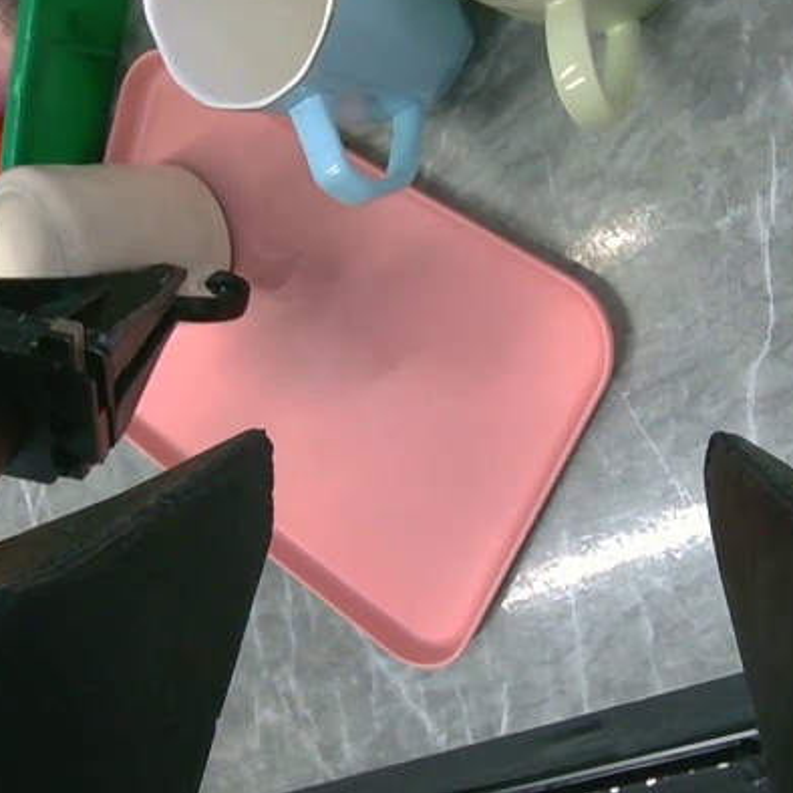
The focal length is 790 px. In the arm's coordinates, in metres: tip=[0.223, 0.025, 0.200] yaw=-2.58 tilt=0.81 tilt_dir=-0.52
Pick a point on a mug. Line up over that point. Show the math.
Mug: pixel (288, 5)
Where the gripper would land: (724, 322)
Gap right in the picture ~ -0.130 m
Gap up in the picture ~ 0.115 m
Picture right, in the arm's axes = (cos(yaw), sin(yaw)) = (cos(-2.58), sin(-2.58)) = (-0.846, -0.533)
Picture up, in the arm's axes = (-sin(yaw), cos(yaw)) = (0.533, -0.846)
Move = gap right * picture right + gap up * picture up = -0.130 * (-0.846, -0.533) + 0.115 * (0.533, -0.846) = (0.171, -0.028) m
Target = tip + move = (0.223, 0.025) + (0.171, -0.028) = (0.394, -0.003) m
Distance to move = sqrt(0.171**2 + (-0.028)**2) = 0.173 m
Lined up before the move (within 0.02 m)? 0.173 >= 0.02, so no
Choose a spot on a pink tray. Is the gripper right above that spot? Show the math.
Pink tray: pixel (423, 369)
Where the gripper would land: (724, 322)
Gap right in the picture ~ -0.141 m
Gap up in the picture ~ -0.031 m
Picture right, in the arm's axes = (cos(yaw), sin(yaw)) = (cos(-2.58), sin(-2.58)) = (-0.846, -0.533)
Picture up, in the arm's axes = (-sin(yaw), cos(yaw)) = (0.533, -0.846)
Move = gap right * picture right + gap up * picture up = -0.141 * (-0.846, -0.533) + (-0.031) * (0.533, -0.846) = (0.103, 0.101) m
Target = tip + move = (0.223, 0.025) + (0.103, 0.101) = (0.326, 0.126) m
Distance to move = sqrt(0.103**2 + 0.101**2) = 0.144 m
Lined up (within 0.02 m)? 0.144 >= 0.02, so no
